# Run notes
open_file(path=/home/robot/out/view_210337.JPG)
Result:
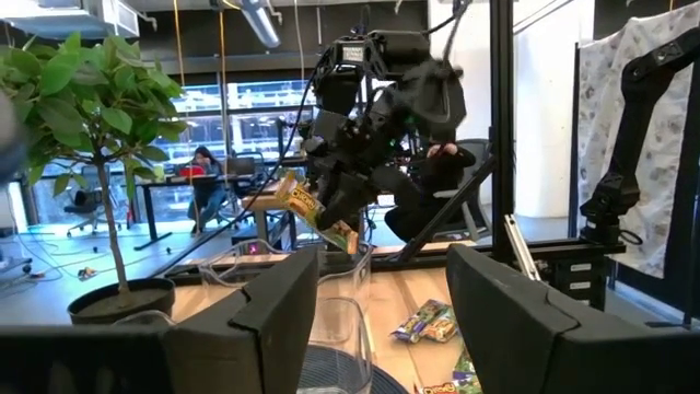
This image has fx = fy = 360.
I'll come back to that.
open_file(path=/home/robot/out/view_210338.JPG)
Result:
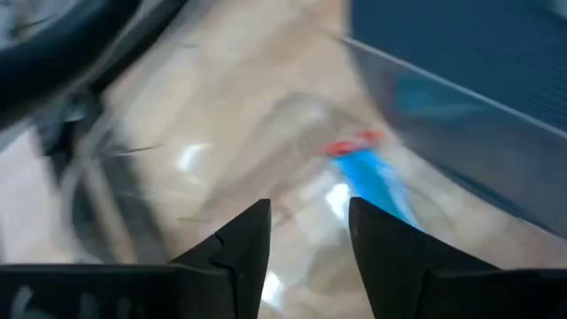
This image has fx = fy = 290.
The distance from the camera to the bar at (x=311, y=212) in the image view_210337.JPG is 44.8 cm.
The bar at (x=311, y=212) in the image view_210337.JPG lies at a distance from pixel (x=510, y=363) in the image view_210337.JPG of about 38.5 cm.
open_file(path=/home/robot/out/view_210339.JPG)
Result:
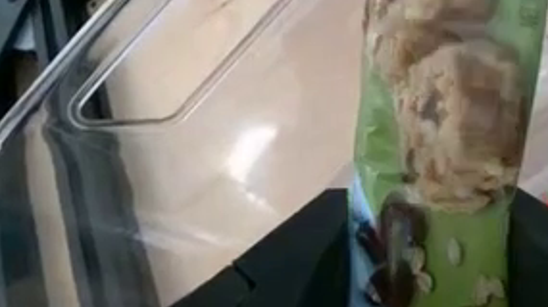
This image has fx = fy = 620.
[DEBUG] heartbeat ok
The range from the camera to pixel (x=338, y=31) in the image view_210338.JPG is 24.3 cm.
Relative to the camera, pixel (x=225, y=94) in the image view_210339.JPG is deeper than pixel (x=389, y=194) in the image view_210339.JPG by 18.3 cm.
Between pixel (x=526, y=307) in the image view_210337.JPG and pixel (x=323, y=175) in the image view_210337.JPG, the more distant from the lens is pixel (x=323, y=175) in the image view_210337.JPG.
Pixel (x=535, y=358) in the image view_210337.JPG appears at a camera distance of 6.3 cm.
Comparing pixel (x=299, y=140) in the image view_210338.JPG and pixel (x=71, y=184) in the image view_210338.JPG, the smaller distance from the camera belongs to pixel (x=299, y=140) in the image view_210338.JPG.
